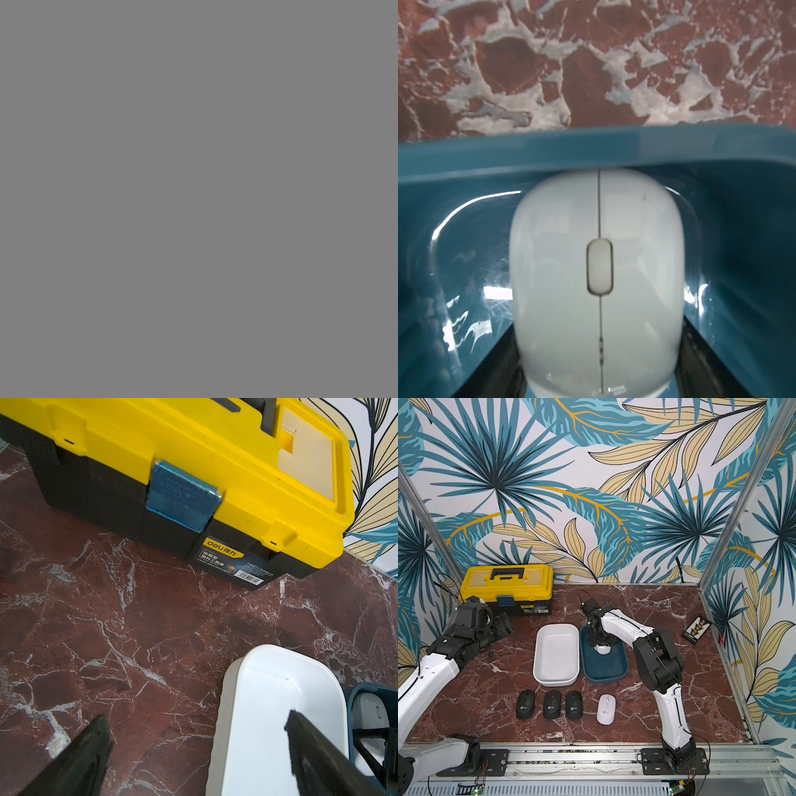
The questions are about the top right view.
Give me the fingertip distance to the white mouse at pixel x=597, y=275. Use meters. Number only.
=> 0.039
